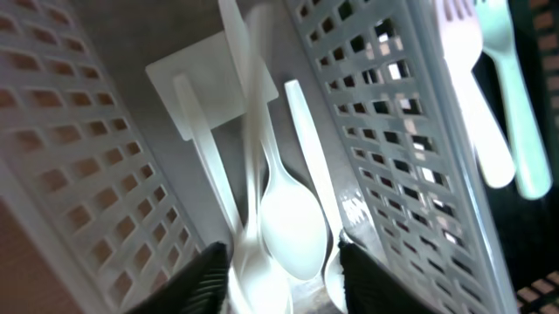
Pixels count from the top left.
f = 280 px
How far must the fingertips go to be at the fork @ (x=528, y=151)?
18.6 centimeters

